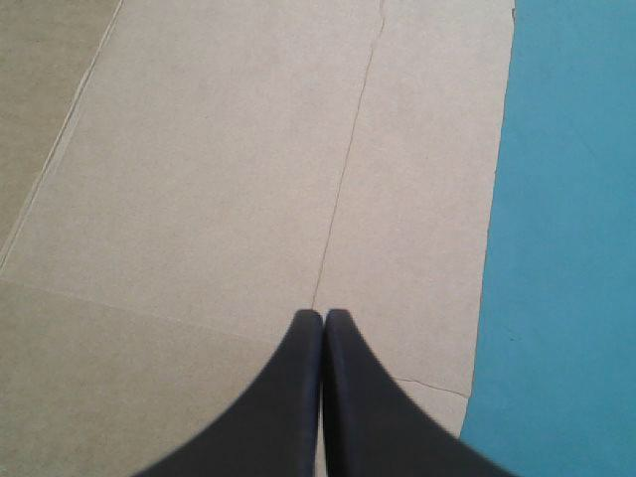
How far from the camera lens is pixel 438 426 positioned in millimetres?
73

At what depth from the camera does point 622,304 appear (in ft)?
0.997

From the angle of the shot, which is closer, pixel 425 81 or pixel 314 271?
pixel 314 271

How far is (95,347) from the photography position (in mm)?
285

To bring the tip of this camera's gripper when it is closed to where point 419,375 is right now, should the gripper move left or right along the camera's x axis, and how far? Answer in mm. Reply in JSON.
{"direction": "right", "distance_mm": 58}

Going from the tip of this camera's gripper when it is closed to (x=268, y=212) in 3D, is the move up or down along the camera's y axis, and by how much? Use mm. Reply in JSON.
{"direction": "up", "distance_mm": 34}

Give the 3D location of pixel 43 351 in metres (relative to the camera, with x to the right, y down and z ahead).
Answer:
(-0.156, 0.078, 0.283)

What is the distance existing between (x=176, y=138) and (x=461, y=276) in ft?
0.679

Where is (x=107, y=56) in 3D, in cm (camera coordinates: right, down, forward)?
(-14.8, -11.3, 35.2)

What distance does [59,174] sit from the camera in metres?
0.320

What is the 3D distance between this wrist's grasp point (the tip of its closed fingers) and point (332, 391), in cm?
3.1

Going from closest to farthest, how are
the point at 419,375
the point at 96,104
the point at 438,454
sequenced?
the point at 438,454 < the point at 419,375 < the point at 96,104

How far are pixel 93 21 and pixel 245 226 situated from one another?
19.5 centimetres

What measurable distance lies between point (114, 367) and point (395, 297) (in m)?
0.168

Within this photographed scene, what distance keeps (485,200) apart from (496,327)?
8.2 cm

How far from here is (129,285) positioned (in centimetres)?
29.7

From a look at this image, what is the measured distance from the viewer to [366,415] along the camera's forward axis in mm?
75

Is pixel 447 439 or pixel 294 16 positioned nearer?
pixel 447 439

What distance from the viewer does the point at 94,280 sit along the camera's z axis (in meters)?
0.298

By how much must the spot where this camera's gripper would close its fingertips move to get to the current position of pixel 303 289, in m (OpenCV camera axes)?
(-0.009, 0.013, 0.178)

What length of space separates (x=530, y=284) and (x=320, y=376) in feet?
0.807

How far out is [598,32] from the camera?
372 millimetres

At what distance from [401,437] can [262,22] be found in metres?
0.349

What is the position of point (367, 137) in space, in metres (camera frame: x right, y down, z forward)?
(0.035, -0.053, 0.337)

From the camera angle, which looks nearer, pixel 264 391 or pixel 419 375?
pixel 264 391

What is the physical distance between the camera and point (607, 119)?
347mm

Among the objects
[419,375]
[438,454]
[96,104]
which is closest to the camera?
[438,454]
